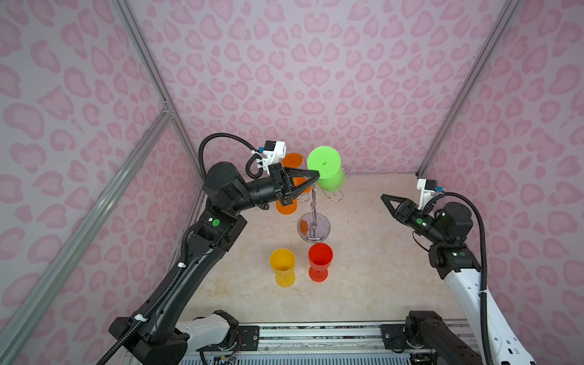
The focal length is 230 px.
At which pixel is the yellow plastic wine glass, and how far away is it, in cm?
(283, 260), 80.8 cm
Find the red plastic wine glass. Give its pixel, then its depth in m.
(320, 255), 0.771 m
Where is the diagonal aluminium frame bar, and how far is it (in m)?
(145, 145), 0.779 m
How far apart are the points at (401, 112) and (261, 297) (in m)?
0.96
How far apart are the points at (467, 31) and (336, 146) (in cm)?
60.9
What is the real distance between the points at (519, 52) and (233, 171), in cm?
93.8
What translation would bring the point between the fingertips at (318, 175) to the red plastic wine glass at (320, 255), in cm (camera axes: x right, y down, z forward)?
2.9, 25.0, 26.7
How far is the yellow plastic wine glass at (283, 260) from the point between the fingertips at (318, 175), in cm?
42.4
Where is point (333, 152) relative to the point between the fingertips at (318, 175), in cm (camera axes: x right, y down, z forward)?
3.4, -5.0, -0.2
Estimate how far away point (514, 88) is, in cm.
72.7
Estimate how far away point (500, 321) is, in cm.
43.0
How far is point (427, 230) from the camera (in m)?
0.61
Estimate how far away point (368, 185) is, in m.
1.19
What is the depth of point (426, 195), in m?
0.64
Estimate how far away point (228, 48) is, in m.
0.81
